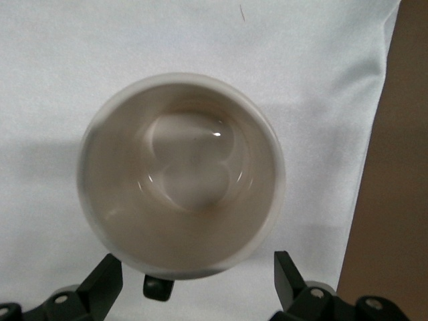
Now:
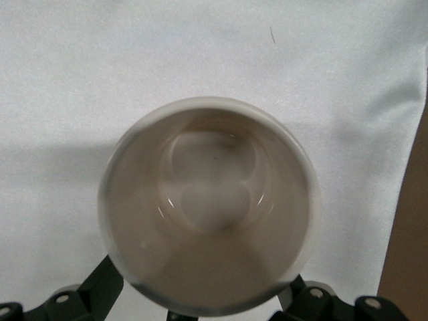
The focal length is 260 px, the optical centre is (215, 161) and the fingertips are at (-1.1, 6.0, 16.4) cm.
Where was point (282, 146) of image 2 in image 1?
[253, 124]
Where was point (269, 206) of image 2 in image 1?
[246, 184]
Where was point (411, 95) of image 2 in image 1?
[372, 70]
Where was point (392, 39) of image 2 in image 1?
[354, 16]
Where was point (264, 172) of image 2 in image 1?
[241, 151]
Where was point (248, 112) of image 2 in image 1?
[219, 88]
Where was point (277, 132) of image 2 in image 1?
[247, 110]
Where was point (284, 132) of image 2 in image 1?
[254, 110]
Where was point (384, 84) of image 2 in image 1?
[348, 59]
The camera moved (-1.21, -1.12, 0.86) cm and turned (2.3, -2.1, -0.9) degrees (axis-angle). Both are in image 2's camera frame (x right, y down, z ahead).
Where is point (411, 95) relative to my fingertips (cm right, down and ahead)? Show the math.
Same point in image 1: (372, 70)
Lens distortion: small
Corrected for the turn = (372, 70) rotated by (-2.3, 2.1, 0.9) degrees = (384, 82)
Parallax in x = 384 − 411 = -27 px
Pixels from centre = 384 − 215 = 169 px
Depth = (focal length × move right − pixels from centre × move ahead) / parallax = (260 × (-1.21) − 169 × 0.86) / (-27) = (-314.6 − 145.34) / (-27) = -459.94 / (-27) = 17.0 cm
Right of the camera ≈ 13.0 cm
Down from the camera ≈ -4.4 cm
From the fingertips = (right, down, depth) − fingertips = (13.0, -4.4, 17.0) − (-1.1, 6.0, 16.4) = (14.1, -10.4, 0.6) cm
Would closing now pinch that exact spot? no
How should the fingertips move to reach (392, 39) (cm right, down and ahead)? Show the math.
Same point in image 1: (354, 16)
Lens distortion: small
Corrected for the turn = (354, 16) rotated by (-2.3, 2.1, 0.9) degrees = (366, 29)
Parallax in x = 366 − 392 = -26 px
Pixels from centre = 366 − 215 = 151 px
Depth = (focal length × move right − pixels from centre × move ahead) / parallax = (260 × (-1.21) − 151 × 0.86) / (-26) = (-314.6 − 129.86) / (-26) = -444.46 / (-26) = 17.1 cm
Right of the camera ≈ 11.8 cm
Down from the camera ≈ -8.1 cm
From the fingertips = (right, down, depth) − fingertips = (11.8, -8.1, 17.1) − (-1.1, 6.0, 16.4) = (12.9, -14.1, 0.7) cm
Would closing now pinch that exact spot? no
